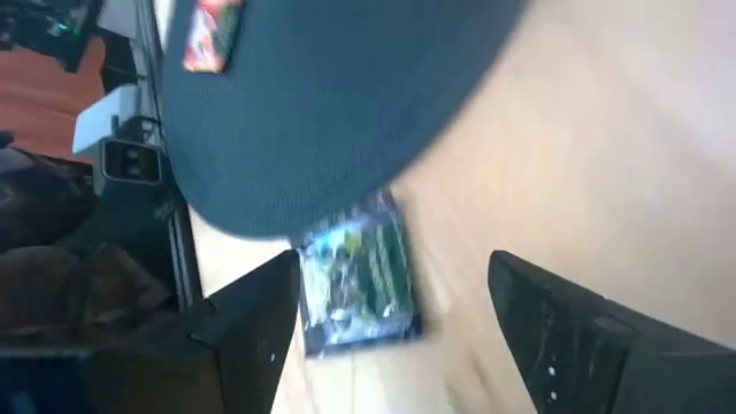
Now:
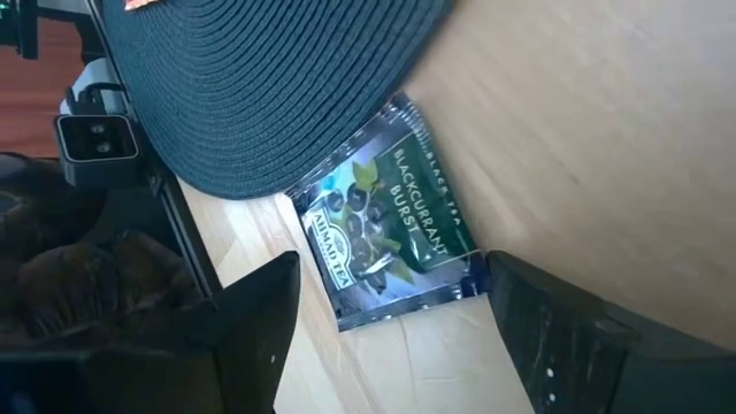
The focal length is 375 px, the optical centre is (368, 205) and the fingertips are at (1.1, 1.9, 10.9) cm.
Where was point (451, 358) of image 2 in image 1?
[385, 388]
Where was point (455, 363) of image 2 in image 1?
[387, 393]
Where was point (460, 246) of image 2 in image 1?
[407, 306]
